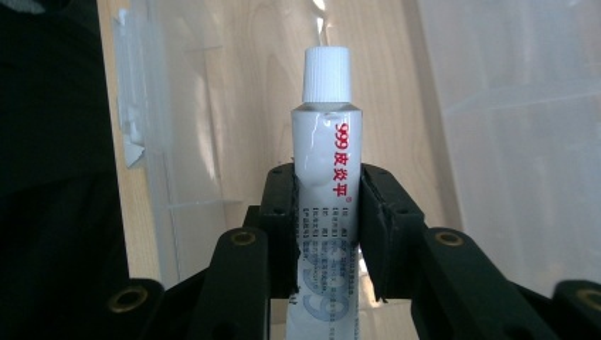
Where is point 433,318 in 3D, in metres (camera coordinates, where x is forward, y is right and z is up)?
(0.067, 0.029, -0.032)

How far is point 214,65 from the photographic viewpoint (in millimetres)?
232

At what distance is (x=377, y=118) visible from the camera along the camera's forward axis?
9.14 inches

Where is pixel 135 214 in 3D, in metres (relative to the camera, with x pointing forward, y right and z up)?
(0.222, -0.119, -0.032)

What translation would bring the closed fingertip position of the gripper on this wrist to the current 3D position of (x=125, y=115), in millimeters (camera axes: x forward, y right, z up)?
(20, -84, 32)

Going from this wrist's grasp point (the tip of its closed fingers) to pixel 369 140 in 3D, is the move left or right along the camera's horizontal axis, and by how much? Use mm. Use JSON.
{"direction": "right", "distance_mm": 43}

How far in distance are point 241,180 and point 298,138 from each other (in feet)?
0.46

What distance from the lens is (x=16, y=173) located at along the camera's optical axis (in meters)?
0.21

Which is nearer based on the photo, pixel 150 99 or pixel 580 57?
pixel 150 99

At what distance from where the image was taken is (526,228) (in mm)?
227

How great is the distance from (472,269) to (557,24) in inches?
10.95

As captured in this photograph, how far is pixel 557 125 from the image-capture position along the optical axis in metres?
0.23

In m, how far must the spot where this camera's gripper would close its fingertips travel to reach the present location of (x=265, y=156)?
0.12

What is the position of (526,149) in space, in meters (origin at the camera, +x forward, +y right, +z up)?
(0.232, 0.173, 0.016)

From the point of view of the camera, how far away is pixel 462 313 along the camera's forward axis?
0.05 m

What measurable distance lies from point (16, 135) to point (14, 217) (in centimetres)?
5.8

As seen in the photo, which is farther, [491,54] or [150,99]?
[491,54]

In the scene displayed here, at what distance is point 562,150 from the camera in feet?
0.76

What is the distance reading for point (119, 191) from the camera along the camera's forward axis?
8.79 inches

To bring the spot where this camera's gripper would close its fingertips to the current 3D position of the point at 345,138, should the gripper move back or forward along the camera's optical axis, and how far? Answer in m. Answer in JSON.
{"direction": "back", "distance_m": 0.021}

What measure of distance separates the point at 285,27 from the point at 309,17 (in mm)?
20

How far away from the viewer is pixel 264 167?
227 millimetres

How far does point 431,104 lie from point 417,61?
0.04 meters

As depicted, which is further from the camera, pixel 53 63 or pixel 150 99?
pixel 53 63

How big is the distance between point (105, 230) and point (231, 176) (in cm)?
10.6
